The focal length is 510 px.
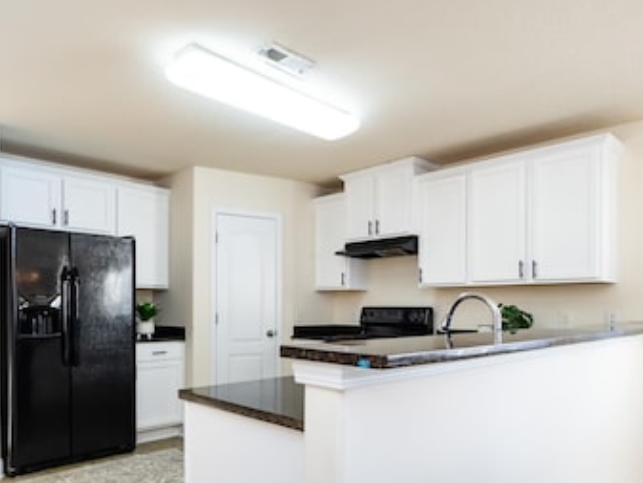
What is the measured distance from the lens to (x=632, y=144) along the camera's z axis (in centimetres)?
360

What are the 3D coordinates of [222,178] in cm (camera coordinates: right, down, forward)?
(-92, -55, 471)

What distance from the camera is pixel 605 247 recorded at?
3.42 m

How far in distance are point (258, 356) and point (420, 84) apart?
291 centimetres

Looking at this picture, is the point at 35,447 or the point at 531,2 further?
the point at 35,447

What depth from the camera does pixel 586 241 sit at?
11.2ft

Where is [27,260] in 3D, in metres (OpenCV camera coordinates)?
(-2.00, 0.14, 3.35)

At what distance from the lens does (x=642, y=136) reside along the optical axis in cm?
356

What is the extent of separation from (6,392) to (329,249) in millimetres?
3004

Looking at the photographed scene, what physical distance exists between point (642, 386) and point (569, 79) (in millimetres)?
1806

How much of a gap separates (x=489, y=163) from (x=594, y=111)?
0.72 metres

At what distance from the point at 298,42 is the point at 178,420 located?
329cm

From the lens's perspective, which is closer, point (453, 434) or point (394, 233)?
point (453, 434)

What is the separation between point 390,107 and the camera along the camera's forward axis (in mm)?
3271

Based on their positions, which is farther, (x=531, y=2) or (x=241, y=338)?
(x=241, y=338)

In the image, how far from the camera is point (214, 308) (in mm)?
4507

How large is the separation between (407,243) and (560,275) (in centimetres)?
123

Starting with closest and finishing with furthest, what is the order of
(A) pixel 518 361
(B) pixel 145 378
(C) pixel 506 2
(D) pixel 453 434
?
(D) pixel 453 434
(A) pixel 518 361
(C) pixel 506 2
(B) pixel 145 378

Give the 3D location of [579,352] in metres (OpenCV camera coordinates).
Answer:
(1.10, 0.49, 2.24)

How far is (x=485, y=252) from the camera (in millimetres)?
3865

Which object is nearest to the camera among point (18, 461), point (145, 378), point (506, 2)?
point (506, 2)

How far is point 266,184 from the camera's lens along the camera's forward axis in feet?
16.5

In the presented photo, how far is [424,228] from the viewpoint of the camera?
14.0 feet
